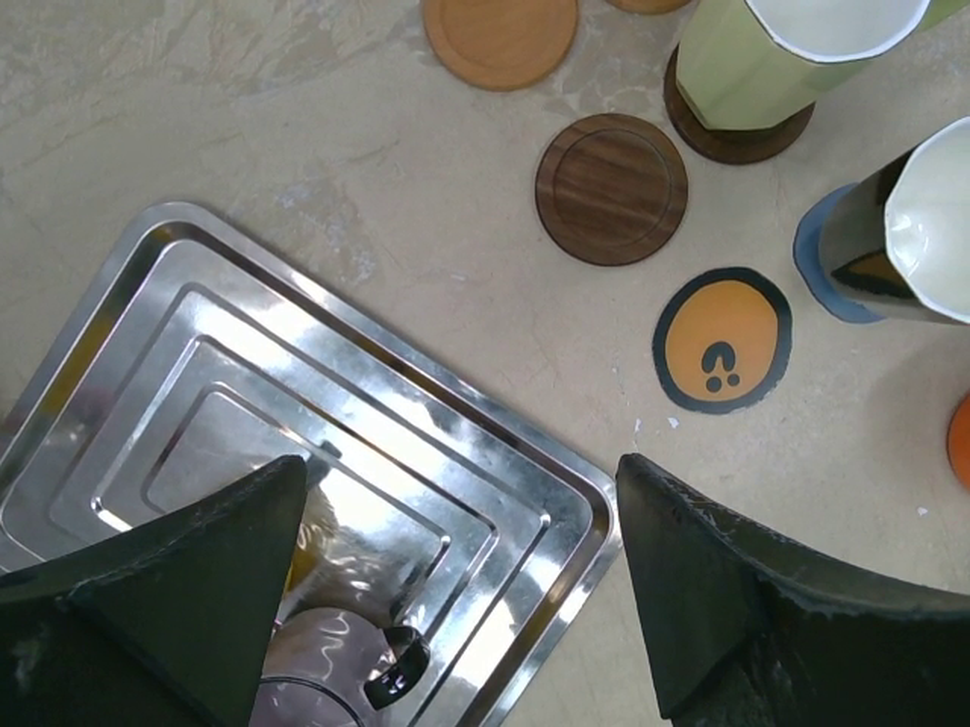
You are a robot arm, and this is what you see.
**Say someone nudges the silver tray seen at 203,362 straight away from the middle of the picture. Would it slide left or right?**
left

**Moving the grey-blue coaster seen at 810,261 away from the photo's centre by pulling: which side is the puller on, right or left?**
right

